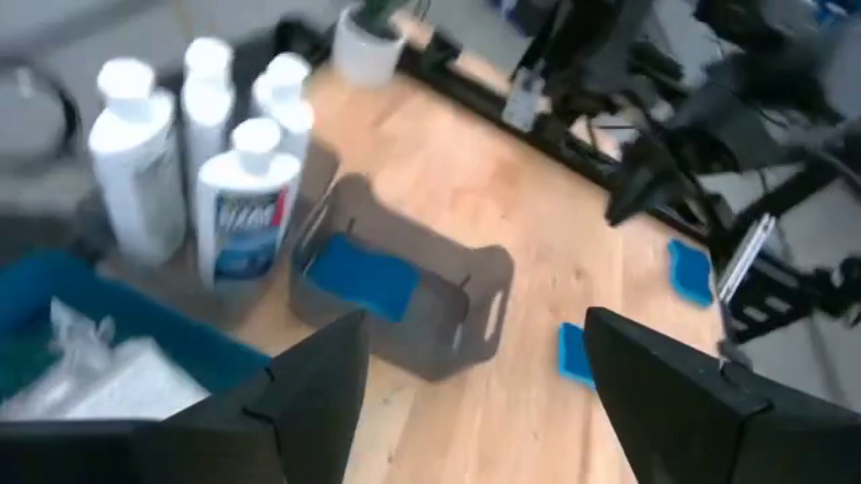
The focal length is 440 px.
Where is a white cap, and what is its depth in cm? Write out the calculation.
Position in the image: (256, 136)
Endpoints: (243, 163), (265, 118)
Apparent size = sqrt((265 - 243)^2 + (163 - 118)^2) = 50 px
Physical size ≈ 3.2 cm
Distance from the camera = focal length * physical size / apparent size = 440 * 3.2 / 50 = 28.2 cm
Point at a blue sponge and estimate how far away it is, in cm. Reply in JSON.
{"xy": [692, 266], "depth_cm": 69.6}
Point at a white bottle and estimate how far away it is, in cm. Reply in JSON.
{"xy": [129, 143], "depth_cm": 27.3}
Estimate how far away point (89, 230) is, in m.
0.321
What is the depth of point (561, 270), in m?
0.587
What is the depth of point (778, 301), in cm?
78.6
